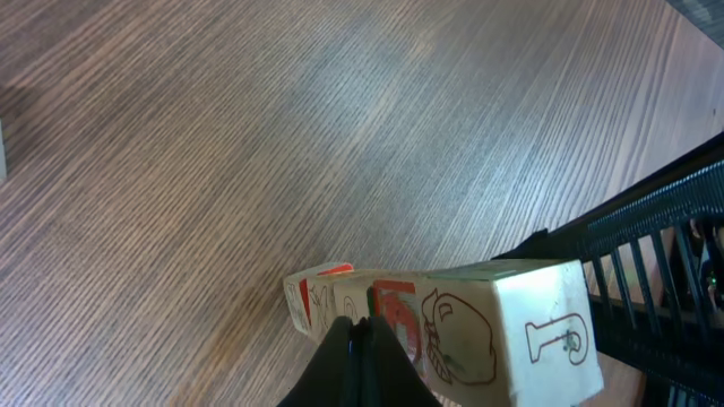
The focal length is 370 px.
Question: Say whether the arm needs to shift left or right to align with the red drawing at (458,351).
Answer: Right

